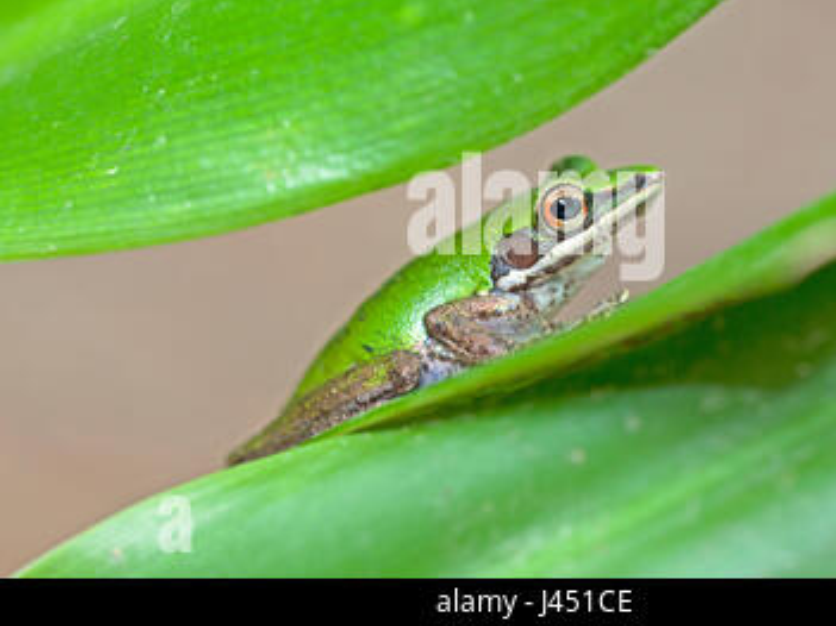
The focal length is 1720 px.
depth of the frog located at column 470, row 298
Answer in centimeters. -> 15.9 cm
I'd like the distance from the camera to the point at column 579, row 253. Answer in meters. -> 0.157 m
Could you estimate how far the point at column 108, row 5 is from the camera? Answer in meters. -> 0.108 m
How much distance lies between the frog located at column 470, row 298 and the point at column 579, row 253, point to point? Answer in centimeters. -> 1.1 cm
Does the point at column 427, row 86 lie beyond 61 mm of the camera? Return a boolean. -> true
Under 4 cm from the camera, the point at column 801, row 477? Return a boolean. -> false
